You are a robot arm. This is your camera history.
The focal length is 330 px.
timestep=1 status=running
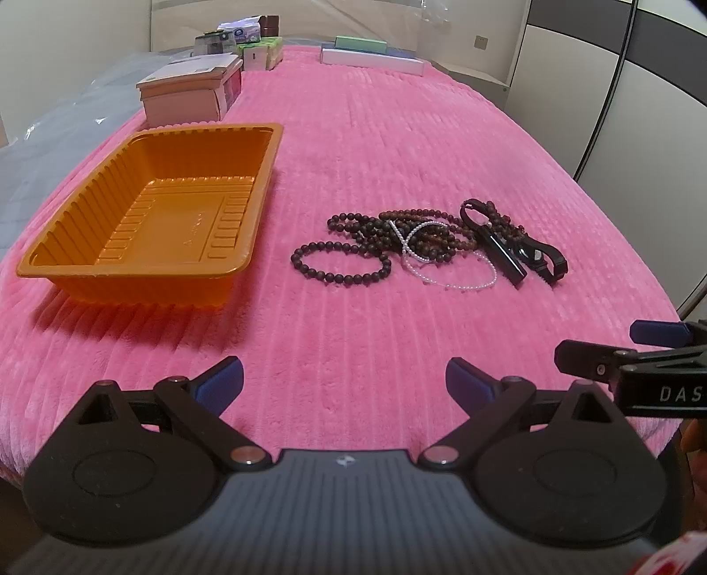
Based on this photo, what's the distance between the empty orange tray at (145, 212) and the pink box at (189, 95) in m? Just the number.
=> 0.298
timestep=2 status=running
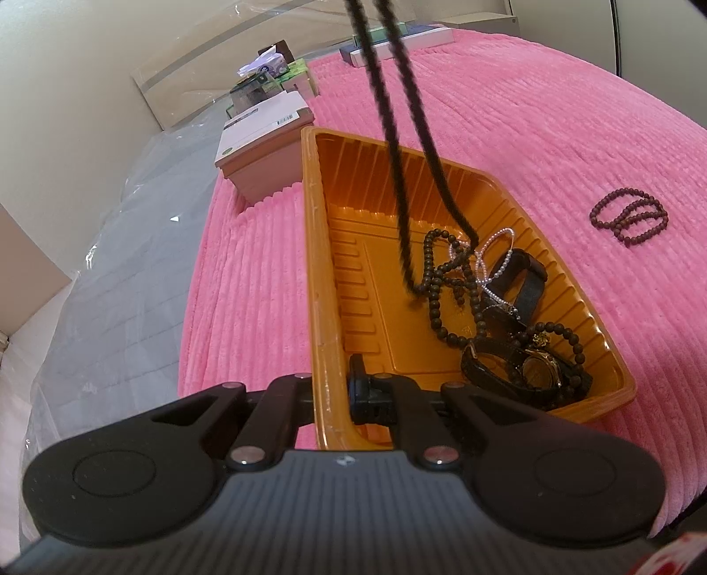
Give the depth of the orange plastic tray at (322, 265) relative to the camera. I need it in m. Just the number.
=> 0.149
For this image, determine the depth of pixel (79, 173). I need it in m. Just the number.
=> 0.848
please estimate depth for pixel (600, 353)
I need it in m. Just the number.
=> 0.159
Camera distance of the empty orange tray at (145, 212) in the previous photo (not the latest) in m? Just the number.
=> 0.318
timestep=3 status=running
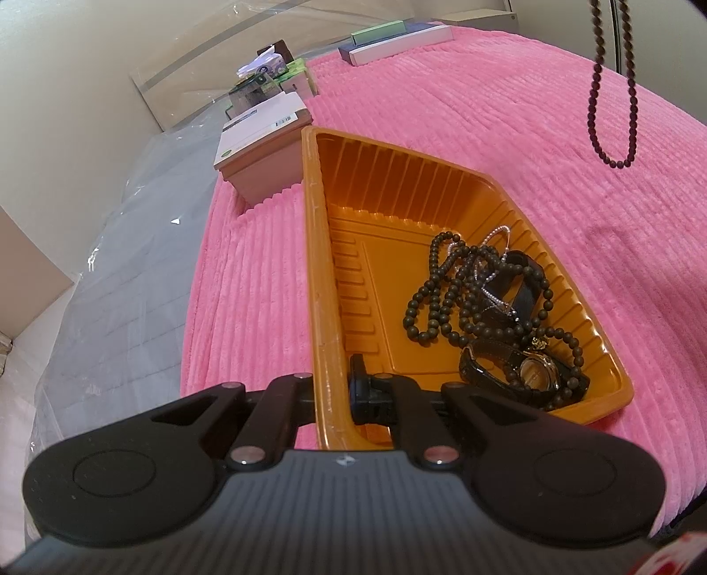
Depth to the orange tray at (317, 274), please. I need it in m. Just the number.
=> 0.142
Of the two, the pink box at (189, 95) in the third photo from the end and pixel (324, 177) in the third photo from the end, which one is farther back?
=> pink box at (189, 95) in the third photo from the end
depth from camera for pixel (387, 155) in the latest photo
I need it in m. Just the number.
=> 0.272
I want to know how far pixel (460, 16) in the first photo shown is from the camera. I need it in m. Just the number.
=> 1.465
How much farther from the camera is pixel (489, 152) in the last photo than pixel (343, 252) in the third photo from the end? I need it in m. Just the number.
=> 0.082
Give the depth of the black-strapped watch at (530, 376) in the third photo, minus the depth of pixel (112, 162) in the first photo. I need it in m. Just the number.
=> -0.097
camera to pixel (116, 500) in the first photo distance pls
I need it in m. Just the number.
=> 0.037
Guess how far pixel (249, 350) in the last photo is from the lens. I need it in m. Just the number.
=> 0.331
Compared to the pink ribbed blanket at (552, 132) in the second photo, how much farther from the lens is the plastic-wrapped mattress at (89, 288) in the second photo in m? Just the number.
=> 0.240
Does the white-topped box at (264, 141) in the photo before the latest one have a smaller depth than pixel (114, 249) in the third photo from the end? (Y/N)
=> N.
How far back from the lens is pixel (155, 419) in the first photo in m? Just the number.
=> 0.080
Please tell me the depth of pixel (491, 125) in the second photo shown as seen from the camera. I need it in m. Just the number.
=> 0.439
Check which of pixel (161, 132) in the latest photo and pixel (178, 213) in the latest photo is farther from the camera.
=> pixel (161, 132) in the latest photo
